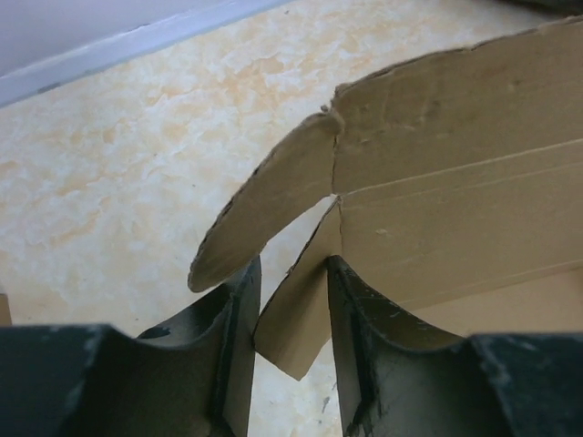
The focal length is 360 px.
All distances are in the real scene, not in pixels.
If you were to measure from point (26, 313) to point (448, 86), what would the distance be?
40.6 centimetres

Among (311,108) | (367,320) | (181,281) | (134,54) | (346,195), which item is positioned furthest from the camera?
(134,54)

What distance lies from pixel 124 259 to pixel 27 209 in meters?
0.123

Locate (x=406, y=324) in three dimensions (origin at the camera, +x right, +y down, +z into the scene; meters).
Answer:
(0.025, 0.024, 0.080)

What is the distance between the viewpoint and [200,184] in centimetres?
37.6

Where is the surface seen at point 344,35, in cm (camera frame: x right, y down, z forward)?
(5.9, -22.2, 42.9)

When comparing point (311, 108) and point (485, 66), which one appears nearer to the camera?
point (485, 66)

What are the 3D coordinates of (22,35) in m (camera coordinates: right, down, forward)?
(-0.299, -0.201, 0.386)

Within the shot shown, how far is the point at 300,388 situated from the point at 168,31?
17.00 inches

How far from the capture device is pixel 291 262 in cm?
34.9

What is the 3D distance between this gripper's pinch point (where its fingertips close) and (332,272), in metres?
0.020

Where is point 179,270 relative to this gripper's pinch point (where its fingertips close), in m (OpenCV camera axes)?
(-0.115, 0.032, 0.200)

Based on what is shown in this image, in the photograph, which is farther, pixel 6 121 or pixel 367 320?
pixel 6 121

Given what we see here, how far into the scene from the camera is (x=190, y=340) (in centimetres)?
6.9

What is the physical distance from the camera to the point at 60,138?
0.396 metres

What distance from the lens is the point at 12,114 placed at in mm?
407

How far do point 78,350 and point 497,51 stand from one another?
127 millimetres

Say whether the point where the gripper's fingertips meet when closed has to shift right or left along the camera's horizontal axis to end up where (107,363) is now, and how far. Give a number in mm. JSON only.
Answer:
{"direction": "left", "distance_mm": 21}

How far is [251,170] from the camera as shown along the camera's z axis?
379mm

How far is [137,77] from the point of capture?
16.44 inches

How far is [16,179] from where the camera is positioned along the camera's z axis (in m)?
0.382

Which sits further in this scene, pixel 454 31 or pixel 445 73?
pixel 454 31

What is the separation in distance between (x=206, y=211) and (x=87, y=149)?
6.16 inches

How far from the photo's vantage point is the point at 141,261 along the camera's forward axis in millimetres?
353

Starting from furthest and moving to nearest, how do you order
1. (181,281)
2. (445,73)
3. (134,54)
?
(134,54)
(181,281)
(445,73)

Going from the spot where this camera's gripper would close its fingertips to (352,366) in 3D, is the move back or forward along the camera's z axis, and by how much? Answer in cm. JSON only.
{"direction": "back", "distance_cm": 6.1}

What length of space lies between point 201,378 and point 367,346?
0.107 feet
